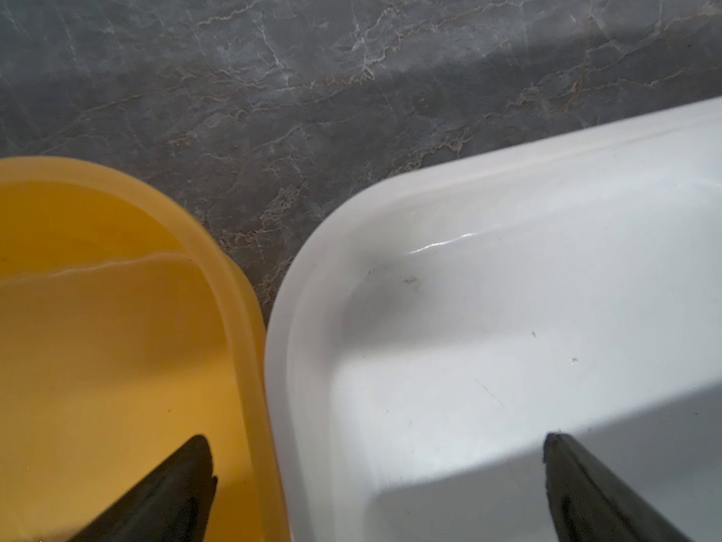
In terms of distance from the camera, does point x=187, y=494 exceed point x=130, y=266? True or false?
False
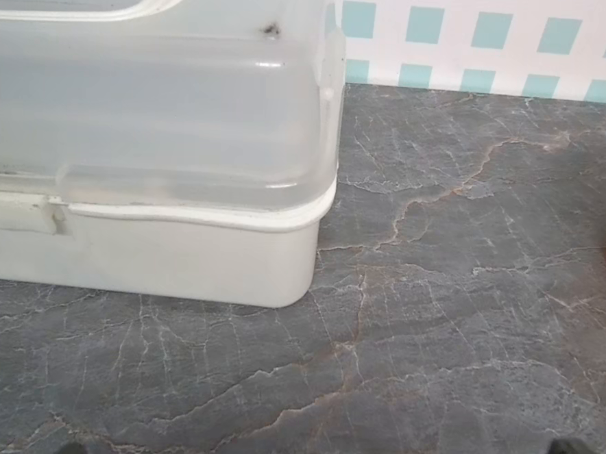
In terms of distance from the camera, does point x=304, y=30 exceed point x=17, y=159? True or false?
False
